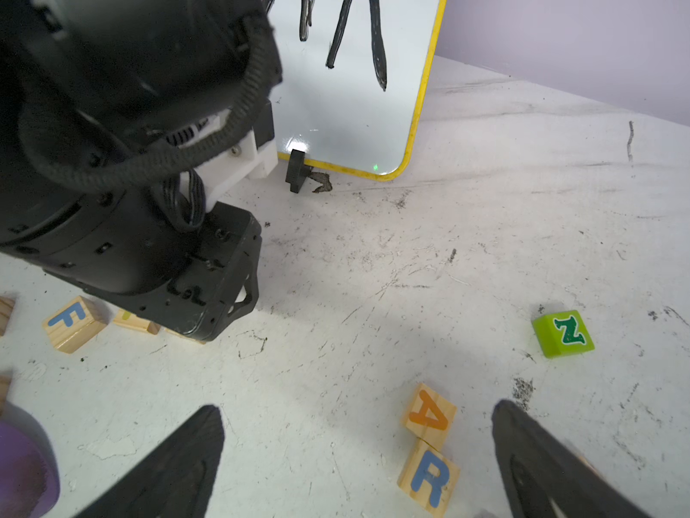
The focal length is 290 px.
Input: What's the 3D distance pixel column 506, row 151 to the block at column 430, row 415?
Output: My estimate is 28.6cm.
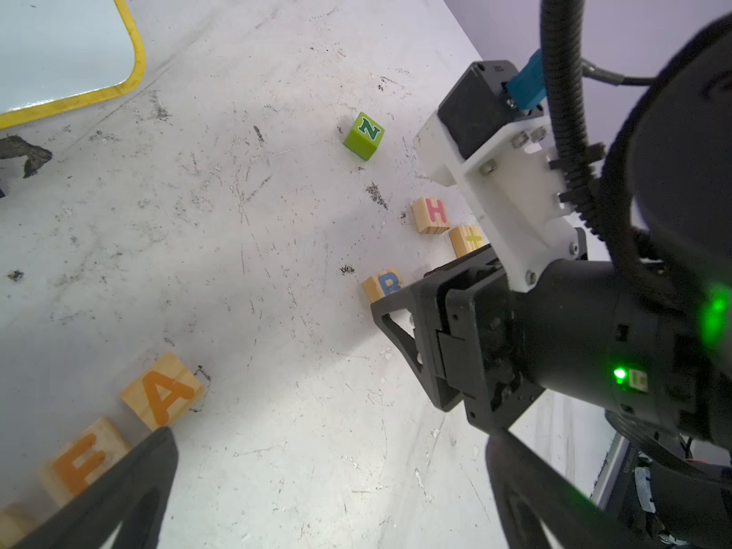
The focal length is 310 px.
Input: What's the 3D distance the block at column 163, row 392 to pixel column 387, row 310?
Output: My estimate is 13.7cm.
